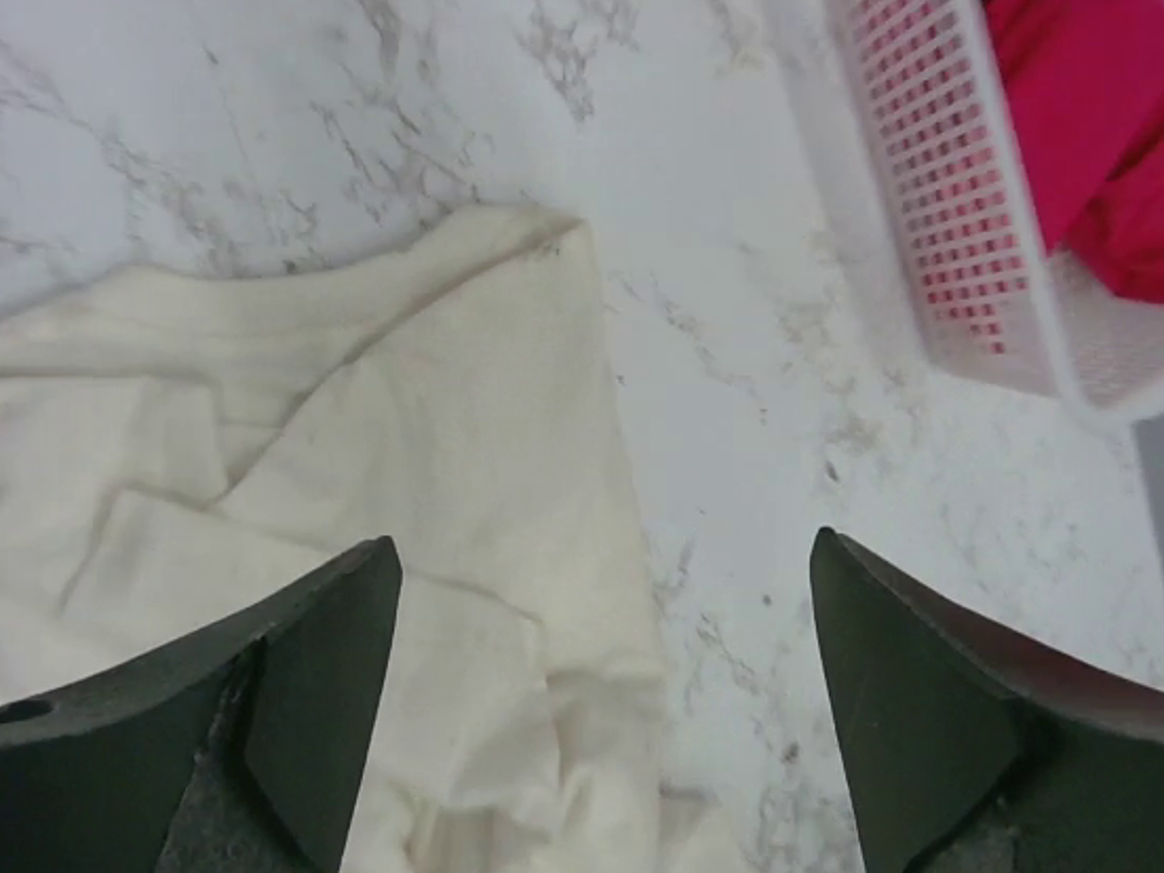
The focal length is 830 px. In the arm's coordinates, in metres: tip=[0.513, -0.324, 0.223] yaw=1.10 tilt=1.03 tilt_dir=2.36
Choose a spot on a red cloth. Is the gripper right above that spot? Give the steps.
Red cloth: pixel (1084, 28)
Spot straight below the gripper: (369, 535)
Gap right in the picture ≈ 0.330 m
Gap up in the picture ≈ 0.254 m
Picture right, in the arm's axes = (cos(yaw), sin(yaw)) = (cos(1.10), sin(1.10)) = (0.454, 0.891)
Picture up, in the arm's axes = (-sin(yaw), cos(yaw)) = (-0.891, 0.454)
Move = gap right × picture right + gap up × picture up = 0.330 × (0.454, 0.891) + 0.254 × (-0.891, 0.454) = (-0.076, 0.409) m
Goal = tip + move = (0.513, -0.324) + (-0.076, 0.409) = (0.437, 0.085) m
Length of the move = √((-0.076)² + 0.409²) = 0.416 m
Lined up (within 0.02 m)? 0.416 ≥ 0.02, so no
